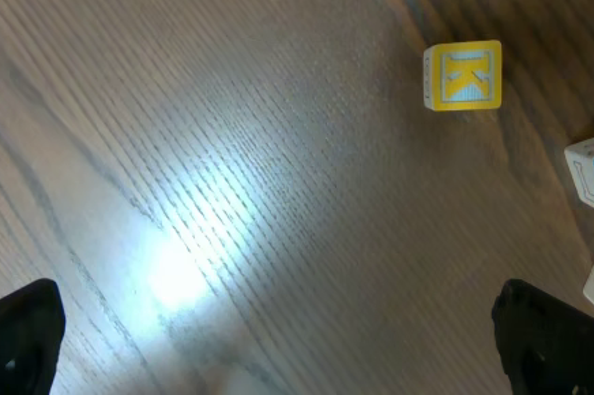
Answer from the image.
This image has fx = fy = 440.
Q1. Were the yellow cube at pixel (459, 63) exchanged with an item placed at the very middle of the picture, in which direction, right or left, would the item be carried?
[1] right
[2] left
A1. [1] right

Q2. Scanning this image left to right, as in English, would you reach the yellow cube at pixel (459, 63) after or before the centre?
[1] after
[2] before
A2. [1] after

